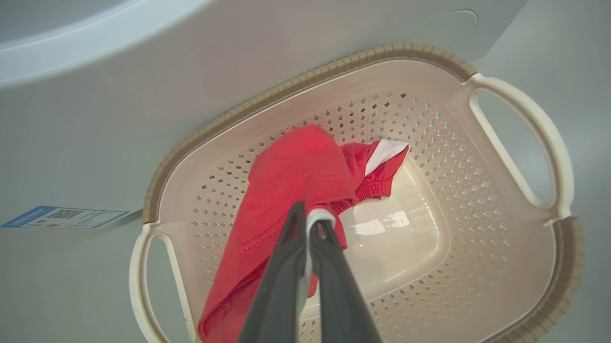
Compare the depth of the spot at (557, 40) and the spot at (55, 310); which is closer to the camera?
Answer: The spot at (55, 310).
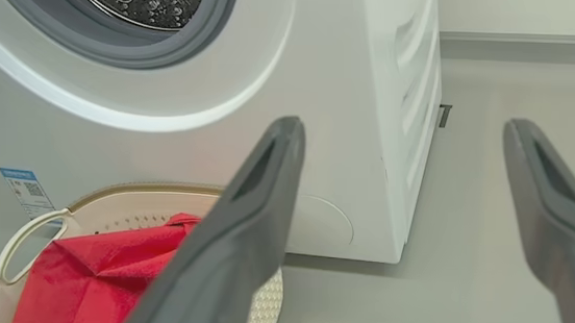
Compare the depth of the spot at (81, 18) and the spot at (391, 0); which is closer to the camera?
Answer: The spot at (391, 0).
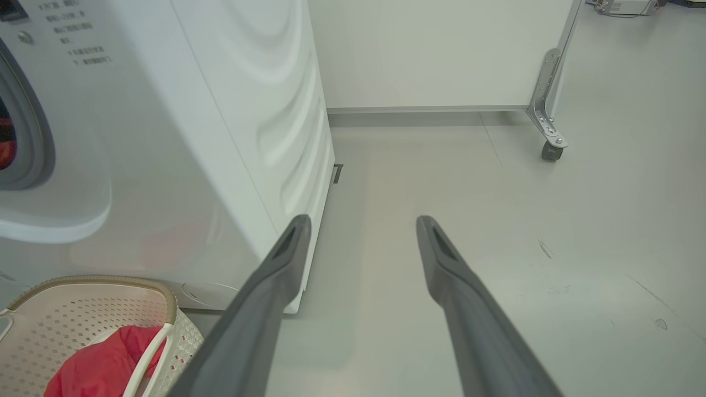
Compare the depth of the spot at (558, 258) and the white panel at (441, 50); which is closer to the camera?
Answer: The spot at (558, 258).
